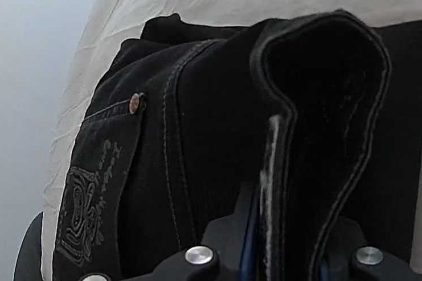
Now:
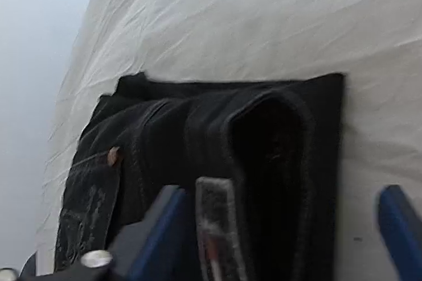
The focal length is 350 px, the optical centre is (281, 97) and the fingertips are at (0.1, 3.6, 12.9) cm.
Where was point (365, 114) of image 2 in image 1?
out of view
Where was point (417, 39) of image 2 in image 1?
out of view
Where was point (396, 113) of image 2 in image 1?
out of view
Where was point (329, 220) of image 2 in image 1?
[412, 202]
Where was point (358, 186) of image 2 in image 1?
out of view
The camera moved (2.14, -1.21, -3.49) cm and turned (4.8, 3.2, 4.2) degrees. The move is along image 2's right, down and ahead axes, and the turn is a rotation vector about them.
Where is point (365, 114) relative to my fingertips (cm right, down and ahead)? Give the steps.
In image 1: out of view, so can't triangulate
Depth: about 16.4 cm
Right of the camera = (x - centre x) * depth / focal length = (365 - 281) * 16.4 / 350 = 3.9 cm
Down from the camera = (y - centre y) * depth / focal length = (114 - 97) * 16.4 / 350 = 0.8 cm
Offset = (right, down, depth) - fingertips = (3.9, 0.8, 16.4) - (0.1, 3.6, 12.9) = (3.8, -2.8, 3.5) cm
Between the fingers? no
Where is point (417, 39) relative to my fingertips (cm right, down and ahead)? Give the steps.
In image 1: out of view, so can't triangulate
Depth: about 15.8 cm
Right of the camera: about 6.6 cm
Down from the camera: about -2.8 cm
Offset = (right, down, depth) - fingertips = (6.6, -2.8, 15.8) - (0.1, 3.6, 12.9) = (6.5, -6.4, 2.9) cm
Between the fingers? no
